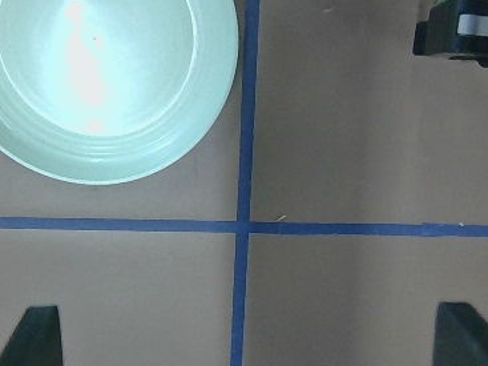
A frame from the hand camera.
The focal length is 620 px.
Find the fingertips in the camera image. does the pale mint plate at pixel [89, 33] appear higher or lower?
The pale mint plate at pixel [89, 33] is higher in the camera image.
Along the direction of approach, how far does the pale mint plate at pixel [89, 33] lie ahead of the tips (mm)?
Around 287mm to go.
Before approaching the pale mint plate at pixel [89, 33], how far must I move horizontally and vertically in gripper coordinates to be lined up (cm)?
Aligning the claw with the pale mint plate at pixel [89, 33] in the gripper frame takes 9.5cm to the left and 7.2cm up.
